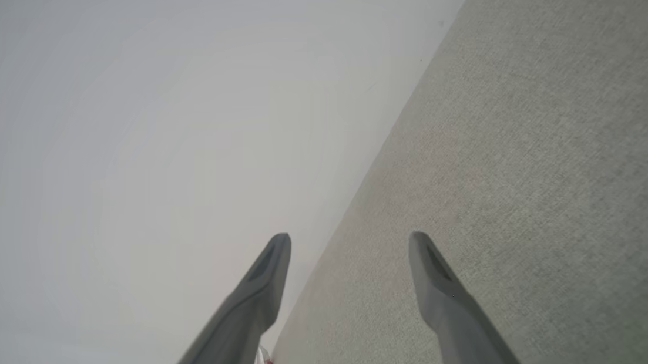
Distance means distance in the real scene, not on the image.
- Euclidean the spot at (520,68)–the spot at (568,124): 0.07 m
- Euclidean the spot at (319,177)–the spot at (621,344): 0.56 m
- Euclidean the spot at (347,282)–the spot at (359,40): 0.41 m
